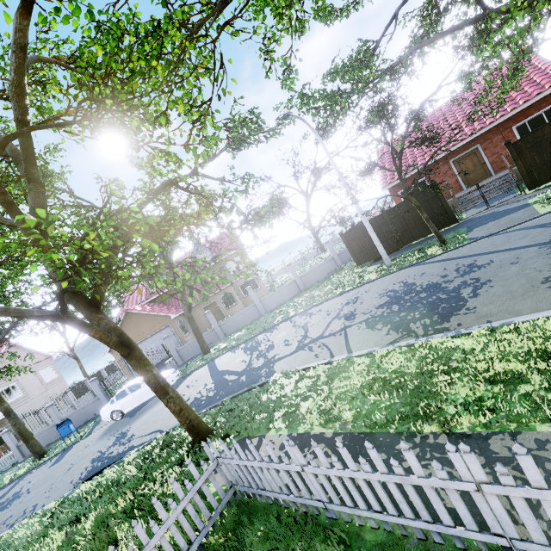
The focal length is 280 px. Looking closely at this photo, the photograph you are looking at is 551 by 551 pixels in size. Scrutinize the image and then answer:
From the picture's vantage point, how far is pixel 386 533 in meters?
3.15

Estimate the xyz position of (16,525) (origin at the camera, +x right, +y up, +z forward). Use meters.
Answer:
(-9.04, -8.74, 9.62)

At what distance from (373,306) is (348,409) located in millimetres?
5684

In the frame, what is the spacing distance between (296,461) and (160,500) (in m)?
4.45

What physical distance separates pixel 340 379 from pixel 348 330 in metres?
3.03

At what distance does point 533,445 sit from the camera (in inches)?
125

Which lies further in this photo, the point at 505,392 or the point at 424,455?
the point at 505,392

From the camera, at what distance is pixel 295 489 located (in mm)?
3908

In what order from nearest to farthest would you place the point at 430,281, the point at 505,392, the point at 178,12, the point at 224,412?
the point at 505,392 → the point at 178,12 → the point at 224,412 → the point at 430,281

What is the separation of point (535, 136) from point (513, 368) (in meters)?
13.4

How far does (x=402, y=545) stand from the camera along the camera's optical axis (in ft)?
9.73

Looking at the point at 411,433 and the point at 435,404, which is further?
the point at 435,404

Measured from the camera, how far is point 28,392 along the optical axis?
2672cm

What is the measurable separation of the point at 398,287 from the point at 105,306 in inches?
770

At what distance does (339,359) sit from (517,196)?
1289 cm

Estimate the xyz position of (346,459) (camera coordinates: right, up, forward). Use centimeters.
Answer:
(80, -208, 311)

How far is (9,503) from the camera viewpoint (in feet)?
40.4

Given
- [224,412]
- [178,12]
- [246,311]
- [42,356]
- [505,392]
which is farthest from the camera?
[42,356]

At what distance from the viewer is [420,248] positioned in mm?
14430

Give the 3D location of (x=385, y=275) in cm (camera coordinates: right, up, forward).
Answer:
(542, 2, 1360)

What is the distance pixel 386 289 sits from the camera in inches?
453

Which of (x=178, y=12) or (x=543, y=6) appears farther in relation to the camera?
(x=543, y=6)

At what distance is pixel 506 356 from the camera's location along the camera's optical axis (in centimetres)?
466
